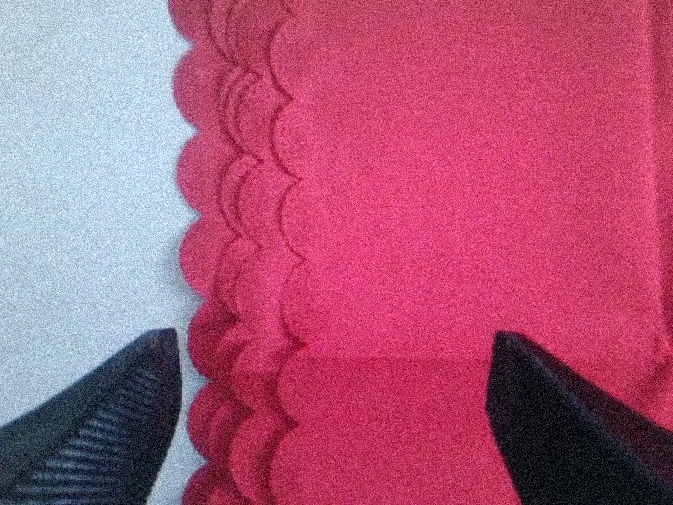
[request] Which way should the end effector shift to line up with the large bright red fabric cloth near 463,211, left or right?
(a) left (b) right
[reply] (b)
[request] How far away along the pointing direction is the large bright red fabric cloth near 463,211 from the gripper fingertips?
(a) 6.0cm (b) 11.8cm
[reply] (b)
